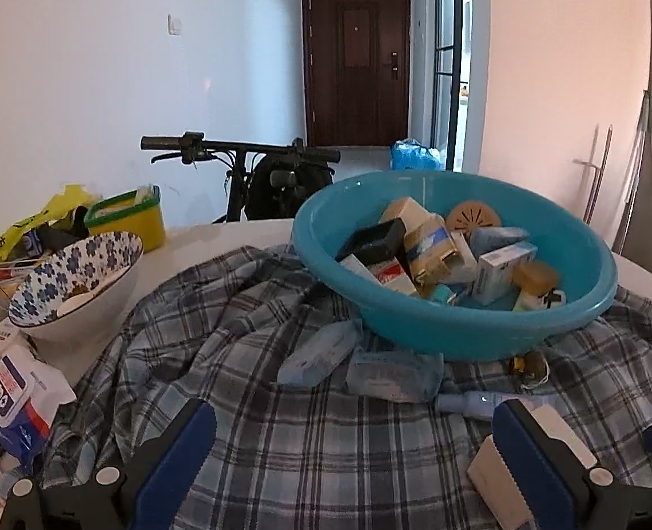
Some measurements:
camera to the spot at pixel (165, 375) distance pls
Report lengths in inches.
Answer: 11.2 inches.
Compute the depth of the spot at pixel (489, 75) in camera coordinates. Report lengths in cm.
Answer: 124.9 centimetres.
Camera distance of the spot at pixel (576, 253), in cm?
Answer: 33.1 centimetres.
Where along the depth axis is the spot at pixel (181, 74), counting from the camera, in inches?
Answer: 47.0 inches.
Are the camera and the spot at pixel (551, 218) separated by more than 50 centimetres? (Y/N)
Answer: N.
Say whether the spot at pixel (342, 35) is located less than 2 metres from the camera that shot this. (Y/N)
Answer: N.
